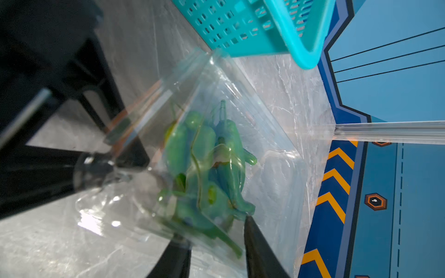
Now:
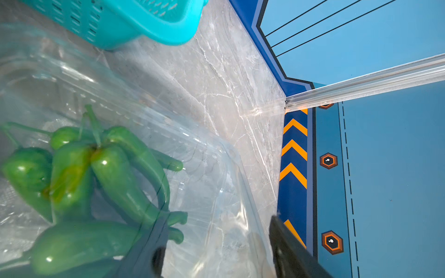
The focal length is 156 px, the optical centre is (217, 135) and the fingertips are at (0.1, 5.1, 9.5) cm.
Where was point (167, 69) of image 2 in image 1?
[251, 78]
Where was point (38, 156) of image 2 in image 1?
[185, 128]
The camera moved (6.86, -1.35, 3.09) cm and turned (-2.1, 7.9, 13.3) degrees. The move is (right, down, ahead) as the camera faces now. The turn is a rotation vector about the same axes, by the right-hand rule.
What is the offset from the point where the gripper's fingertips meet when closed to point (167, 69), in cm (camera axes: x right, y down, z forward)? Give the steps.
Same point in image 1: (251, 78)
Lens distortion: small
Corrected for the turn = (251, 78) rotated by (2.1, -7.9, -13.3) degrees = (215, 68)
Shift in x = 215 − 167 = 48 px
Pixels from centre = 215 − 217 = -2 px
Depth = (focal length × move right − pixels from centre × move ahead) / shift = (156 × 6.86 − (-2) × 3.09) / 48 = (1070.16 − (-6.18)) / 48 = 1076.34 / 48 = 22.4 cm
Right of the camera ≈ -7.3 cm
Down from the camera ≈ -8.9 cm
Offset = (right, down, depth) − fingertips = (-7.3, -8.9, 22.4) − (0.1, 5.1, 9.5) = (-7.4, -14.0, 12.9) cm
Is that point where the fingertips would close? no
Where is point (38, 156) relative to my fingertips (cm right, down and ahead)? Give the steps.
Same point in image 1: (185, 128)
Lens distortion: small
Corrected for the turn = (185, 128) rotated by (2.1, -7.9, -13.3) degrees = (160, 132)
Shift in x = 160 − 38 = 122 px
Pixels from centre = 160 − 217 = -57 px
Depth = (focal length × move right − pixels from centre × move ahead) / shift = (156 × 6.86 − (-57) × 3.09) / 122 = (1070.16 − (-176.13)) / 122 = 1246.29 / 122 = 10.2 cm
Right of the camera ≈ -11.7 cm
Down from the camera ≈ 1.2 cm
Offset = (right, down, depth) − fingertips = (-11.7, 1.2, 10.2) − (0.1, 5.1, 9.5) = (-11.8, -3.9, 0.7) cm
Is that point where the fingertips would close? no
